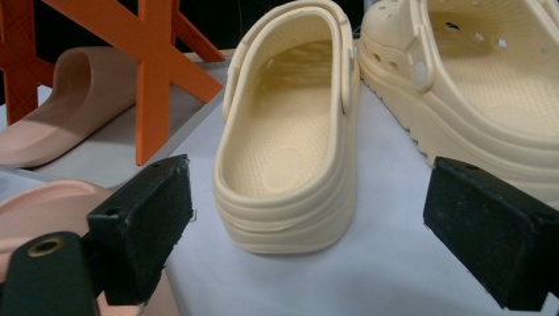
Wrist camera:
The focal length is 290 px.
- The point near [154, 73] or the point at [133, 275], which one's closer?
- The point at [133, 275].
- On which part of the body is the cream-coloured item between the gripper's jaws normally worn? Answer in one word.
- Feet
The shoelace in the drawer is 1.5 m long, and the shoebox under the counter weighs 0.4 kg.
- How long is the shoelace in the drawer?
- The shoelace in the drawer is 1.5 m long.
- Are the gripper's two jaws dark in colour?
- Yes, they're black.
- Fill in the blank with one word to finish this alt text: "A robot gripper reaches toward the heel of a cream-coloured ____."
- Clog
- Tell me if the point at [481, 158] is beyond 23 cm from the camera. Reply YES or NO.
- NO.
